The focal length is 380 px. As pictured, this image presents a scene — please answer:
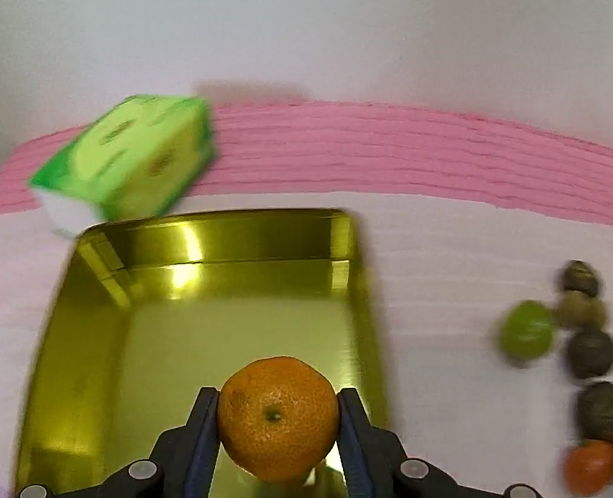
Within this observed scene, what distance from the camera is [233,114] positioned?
0.377 m

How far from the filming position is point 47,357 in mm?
167

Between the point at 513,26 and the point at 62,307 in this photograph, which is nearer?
the point at 62,307

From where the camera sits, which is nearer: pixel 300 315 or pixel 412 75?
pixel 300 315

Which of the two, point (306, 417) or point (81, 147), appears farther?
point (81, 147)

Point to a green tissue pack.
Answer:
(127, 163)

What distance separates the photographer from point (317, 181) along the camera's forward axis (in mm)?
307

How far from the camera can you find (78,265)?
0.687 ft

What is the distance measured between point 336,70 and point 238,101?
0.366 feet

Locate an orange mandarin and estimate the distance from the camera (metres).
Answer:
(277, 417), 0.094 metres

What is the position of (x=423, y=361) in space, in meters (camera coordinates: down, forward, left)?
(0.065, 0.209, -0.071)

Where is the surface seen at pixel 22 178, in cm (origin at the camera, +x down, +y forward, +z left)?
(-9.6, 34.4, 32.6)

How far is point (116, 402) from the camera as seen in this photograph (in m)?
0.189

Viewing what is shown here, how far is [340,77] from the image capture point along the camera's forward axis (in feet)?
1.205

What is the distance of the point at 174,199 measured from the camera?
0.960ft

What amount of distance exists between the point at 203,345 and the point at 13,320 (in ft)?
0.555

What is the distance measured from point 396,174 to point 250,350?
0.193 meters

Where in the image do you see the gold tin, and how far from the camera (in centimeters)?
(215,309), 22.9 centimeters

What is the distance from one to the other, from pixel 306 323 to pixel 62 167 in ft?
0.705

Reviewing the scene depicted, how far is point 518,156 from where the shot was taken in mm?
337
